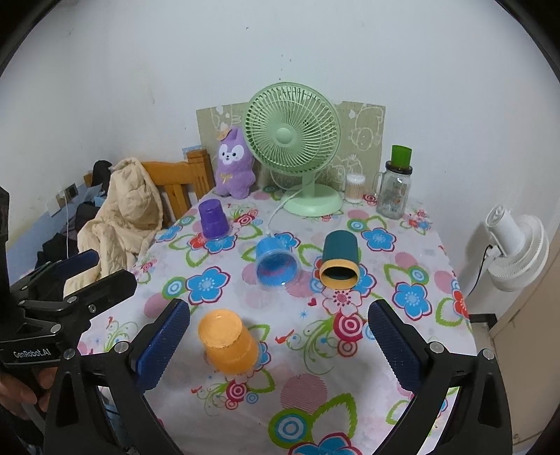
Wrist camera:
The orange cup at (232, 349) stays put while the purple plush toy is moved to it. Is that move closer to the camera or farther from the camera?
closer
Compared with the beige coat, is the purple cup at (214, 223) on the right or the left in the picture?
right
The location of the purple plush toy at (234, 171): how do I move the purple cup at (214, 223) there, using the camera's left/right, up/down and forward/back? I need it in millimetres.
right 12 mm, then up 166 mm, then forward 142 mm
